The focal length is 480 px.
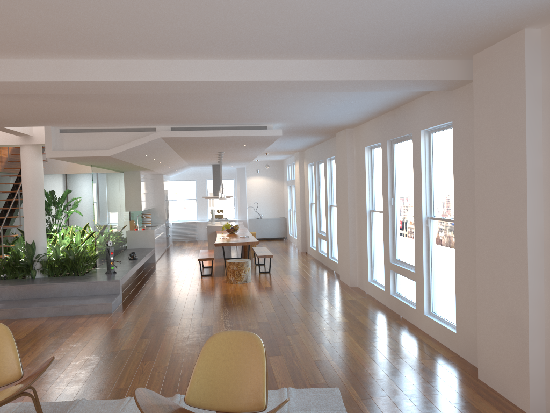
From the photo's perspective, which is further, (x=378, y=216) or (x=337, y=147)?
(x=337, y=147)

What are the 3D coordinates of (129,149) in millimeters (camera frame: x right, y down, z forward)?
(-2132, -836, 6965)

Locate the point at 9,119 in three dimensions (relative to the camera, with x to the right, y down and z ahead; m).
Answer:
(-3.40, -1.11, 6.09)

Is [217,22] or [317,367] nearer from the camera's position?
[217,22]

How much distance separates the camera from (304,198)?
12.8 metres

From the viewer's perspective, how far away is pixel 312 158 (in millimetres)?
11553

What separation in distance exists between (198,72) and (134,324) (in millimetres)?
3734

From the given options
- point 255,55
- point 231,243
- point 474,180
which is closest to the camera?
point 255,55

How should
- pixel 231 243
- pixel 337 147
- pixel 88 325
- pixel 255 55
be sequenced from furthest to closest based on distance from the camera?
pixel 231 243 > pixel 337 147 > pixel 88 325 > pixel 255 55

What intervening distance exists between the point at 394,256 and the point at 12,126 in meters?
5.64

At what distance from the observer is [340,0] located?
2789 millimetres

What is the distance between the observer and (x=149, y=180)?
13109mm

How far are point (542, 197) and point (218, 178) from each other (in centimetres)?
1148

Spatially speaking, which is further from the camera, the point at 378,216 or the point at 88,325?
the point at 378,216

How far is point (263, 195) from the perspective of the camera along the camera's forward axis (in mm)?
16616

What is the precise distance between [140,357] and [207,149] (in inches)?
196

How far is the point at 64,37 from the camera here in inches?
129

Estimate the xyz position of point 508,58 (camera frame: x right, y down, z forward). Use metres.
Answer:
(1.76, -1.11, 3.58)

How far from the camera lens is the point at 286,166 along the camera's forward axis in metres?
15.9

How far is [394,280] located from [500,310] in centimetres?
279

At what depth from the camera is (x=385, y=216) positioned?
670cm

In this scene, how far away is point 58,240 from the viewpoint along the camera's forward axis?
8945mm

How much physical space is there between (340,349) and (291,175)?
1013 centimetres
